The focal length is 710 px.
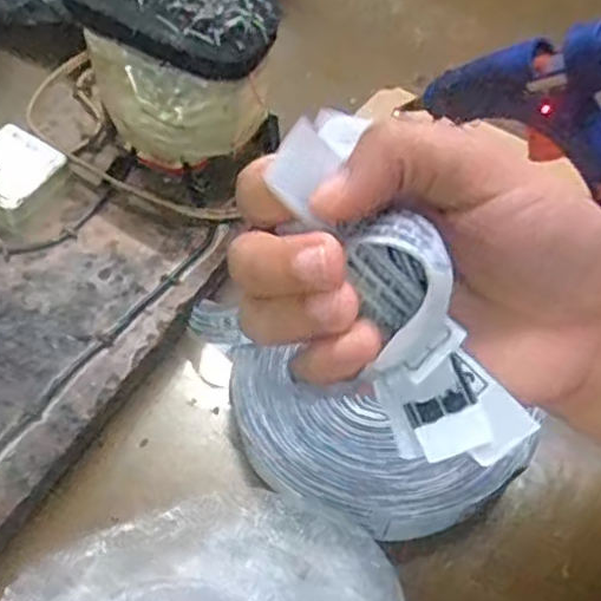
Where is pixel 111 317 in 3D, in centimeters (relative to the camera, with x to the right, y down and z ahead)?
(-9.6, 0.9, 35.7)

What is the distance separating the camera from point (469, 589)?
321 millimetres

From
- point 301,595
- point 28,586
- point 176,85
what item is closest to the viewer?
point 28,586

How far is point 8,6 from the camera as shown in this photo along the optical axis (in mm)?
503

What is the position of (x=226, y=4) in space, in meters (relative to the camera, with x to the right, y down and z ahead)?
(-0.034, -0.126, 0.331)

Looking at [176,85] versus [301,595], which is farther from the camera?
[176,85]

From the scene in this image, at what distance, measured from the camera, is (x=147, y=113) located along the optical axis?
357 millimetres

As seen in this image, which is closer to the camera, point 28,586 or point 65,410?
point 28,586

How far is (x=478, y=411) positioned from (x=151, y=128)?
0.229m

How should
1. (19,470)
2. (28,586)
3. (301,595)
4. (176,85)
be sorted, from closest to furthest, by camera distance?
(28,586), (301,595), (19,470), (176,85)

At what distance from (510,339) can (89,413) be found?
0.200m

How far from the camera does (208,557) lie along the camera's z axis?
0.904 ft

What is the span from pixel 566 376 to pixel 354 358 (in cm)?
7.0

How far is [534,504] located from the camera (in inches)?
13.50

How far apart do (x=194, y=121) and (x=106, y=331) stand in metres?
0.110

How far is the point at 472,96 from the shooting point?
429mm

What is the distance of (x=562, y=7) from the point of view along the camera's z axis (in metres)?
0.613

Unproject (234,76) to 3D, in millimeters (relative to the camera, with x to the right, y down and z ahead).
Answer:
(-31, -98, 334)

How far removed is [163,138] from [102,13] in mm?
60

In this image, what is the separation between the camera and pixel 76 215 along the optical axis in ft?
1.286

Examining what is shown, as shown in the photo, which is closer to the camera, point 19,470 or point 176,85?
point 19,470

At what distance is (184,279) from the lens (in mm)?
372

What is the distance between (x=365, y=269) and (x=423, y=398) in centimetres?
4.2
